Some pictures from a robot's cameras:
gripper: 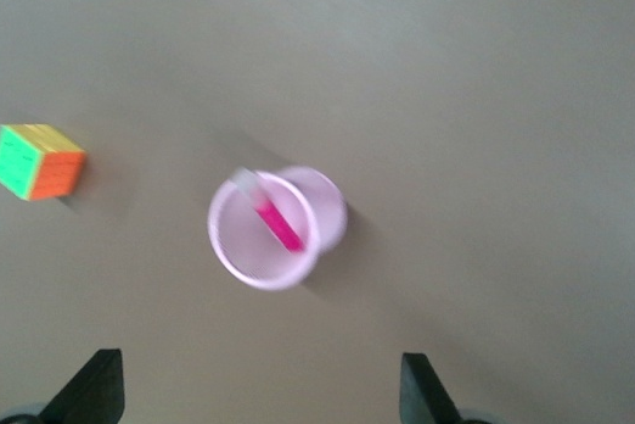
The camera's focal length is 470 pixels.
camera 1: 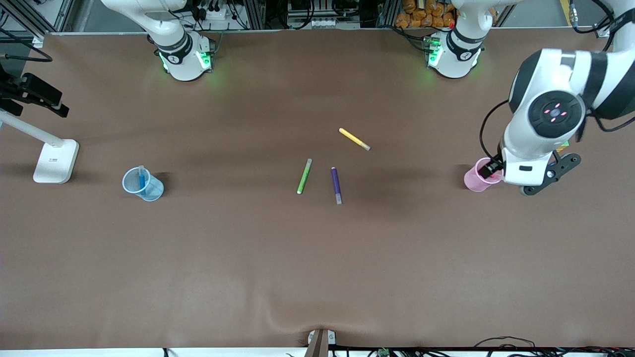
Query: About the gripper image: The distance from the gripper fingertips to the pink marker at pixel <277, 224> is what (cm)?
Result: 23.7 centimetres
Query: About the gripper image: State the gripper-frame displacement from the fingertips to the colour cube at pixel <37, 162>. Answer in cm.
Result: left 25.1 centimetres, up 7.5 centimetres, forward 32.4 centimetres
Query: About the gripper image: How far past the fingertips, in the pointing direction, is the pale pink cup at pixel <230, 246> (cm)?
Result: 22.8 centimetres
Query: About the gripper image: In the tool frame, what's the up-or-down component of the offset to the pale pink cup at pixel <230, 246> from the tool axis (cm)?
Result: up 0.6 centimetres
